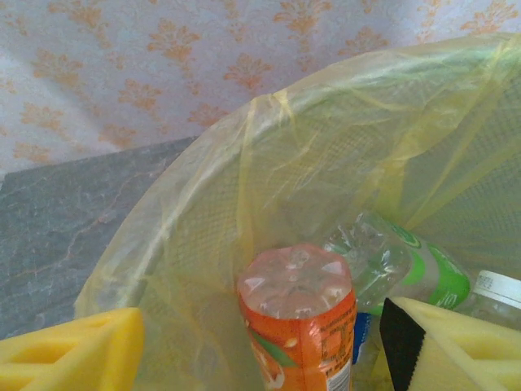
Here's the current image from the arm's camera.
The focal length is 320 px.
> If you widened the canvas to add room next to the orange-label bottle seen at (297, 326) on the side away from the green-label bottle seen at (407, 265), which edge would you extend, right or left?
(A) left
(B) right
(A) left
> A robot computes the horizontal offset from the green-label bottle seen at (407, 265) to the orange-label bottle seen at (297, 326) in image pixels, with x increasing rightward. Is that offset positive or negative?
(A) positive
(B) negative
(B) negative
